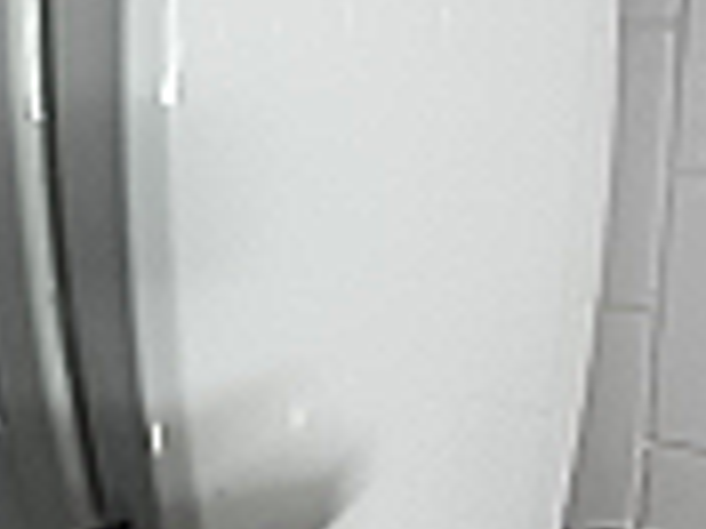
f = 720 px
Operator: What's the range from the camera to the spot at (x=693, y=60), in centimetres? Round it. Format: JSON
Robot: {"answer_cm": 46}
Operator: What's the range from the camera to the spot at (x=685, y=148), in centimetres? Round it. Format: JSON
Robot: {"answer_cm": 46}
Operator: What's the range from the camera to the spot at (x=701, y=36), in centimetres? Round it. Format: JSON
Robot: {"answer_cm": 46}
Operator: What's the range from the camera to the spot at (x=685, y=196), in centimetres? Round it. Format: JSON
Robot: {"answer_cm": 46}
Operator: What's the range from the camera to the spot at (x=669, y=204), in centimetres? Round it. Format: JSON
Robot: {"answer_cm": 47}
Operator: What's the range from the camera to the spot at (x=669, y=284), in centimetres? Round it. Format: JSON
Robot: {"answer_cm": 47}
